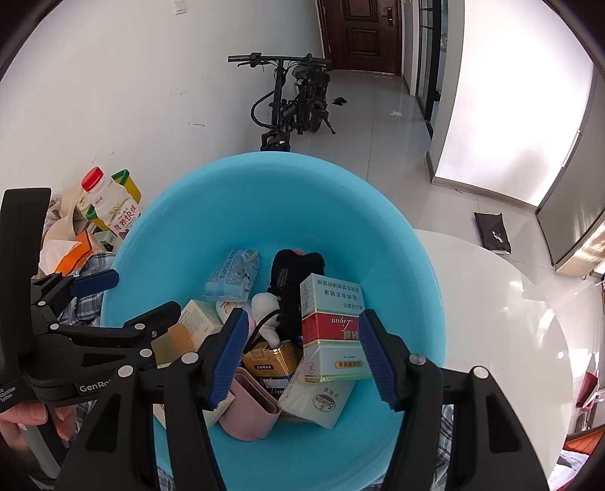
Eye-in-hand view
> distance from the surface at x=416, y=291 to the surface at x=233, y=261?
0.18 meters
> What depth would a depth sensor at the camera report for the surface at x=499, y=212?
1.13 meters
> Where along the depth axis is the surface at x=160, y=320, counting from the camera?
0.13 meters
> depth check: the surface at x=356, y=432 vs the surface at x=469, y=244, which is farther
the surface at x=469, y=244
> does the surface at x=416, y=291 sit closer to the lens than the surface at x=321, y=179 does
yep
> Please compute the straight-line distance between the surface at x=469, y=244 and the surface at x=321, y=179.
0.28 meters
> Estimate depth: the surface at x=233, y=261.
0.24 meters
